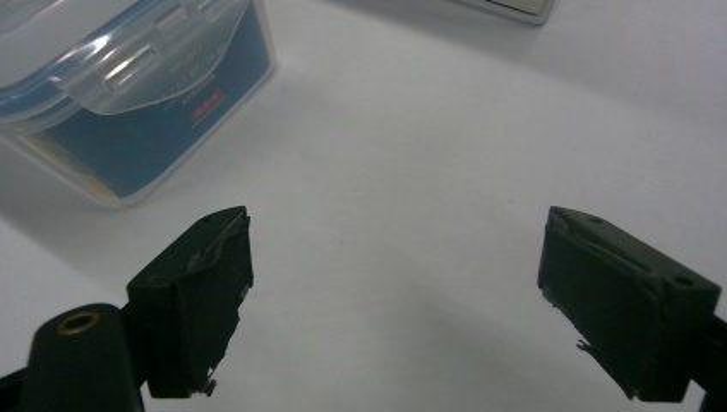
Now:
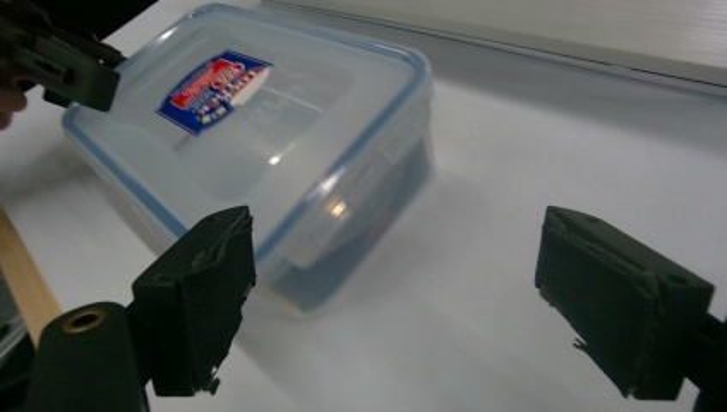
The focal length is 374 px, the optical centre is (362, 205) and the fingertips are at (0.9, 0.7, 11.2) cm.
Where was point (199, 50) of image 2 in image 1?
out of view
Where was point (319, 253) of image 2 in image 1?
[120, 101]
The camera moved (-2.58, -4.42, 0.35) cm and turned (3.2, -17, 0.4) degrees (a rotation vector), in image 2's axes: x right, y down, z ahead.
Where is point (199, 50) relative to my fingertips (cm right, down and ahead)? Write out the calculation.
Match in image 1: out of view, so can't triangulate
Estimated depth ~ 21.0 cm
Right of the camera = (x - centre x) * depth / focal length = (199 - 362) * 21.0 / 374 = -9.2 cm
Down from the camera = (y - centre y) * depth / focal length = (50 - 205) * 21.0 / 374 = -8.7 cm
From the fingertips = (right, down, depth) - fingertips = (-9.2, -8.7, 21.0) - (0.9, 0.7, 11.2) = (-10.1, -9.4, 9.8) cm
Between the fingers? no
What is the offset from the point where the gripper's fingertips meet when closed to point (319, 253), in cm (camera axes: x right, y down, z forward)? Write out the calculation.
Match in image 1: (120, 101)
Lens distortion: small
Without the rotation = (120, 101) rotated by (-3.2, 17, -0.4) degrees = (257, 136)
Parallax in y = 136 - 253 = -117 px
Pixels from centre = 136 - 205 = -69 px
Depth = (focal length * move down - pixels from centre * move ahead) / parallax = (374 * (-4.42) - (-69) * 0.35) / (-117) = (-1653.08 - (-24.15)) / (-117) = -1628.93 / (-117) = 13.9 cm
Right of the camera = (x - centre x) * depth / focal length = (319 - 362) * 13.9 / 374 = -1.6 cm
Down from the camera = (y - centre y) * depth / focal length = (253 - 205) * 13.9 / 374 = 1.8 cm
From the fingertips = (right, down, depth) - fingertips = (-1.6, 1.8, 13.9) - (0.9, 0.7, 11.2) = (-2.5, 1.1, 2.7) cm
Between the fingers? no
